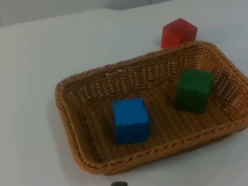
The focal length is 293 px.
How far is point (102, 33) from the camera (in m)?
0.67
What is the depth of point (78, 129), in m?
0.45
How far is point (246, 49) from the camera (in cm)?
61.4
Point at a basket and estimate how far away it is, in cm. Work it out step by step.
Position in the image: (62, 111)
Opposite edges: (66, 135), (239, 70)
Apparent span = √((239 - 66)² + (135 - 70)²) = 185 px
Real span ≈ 29.4 cm
Distance = focal length × real span / apparent span = 293 × 29.4 / 185 = 46.6 cm
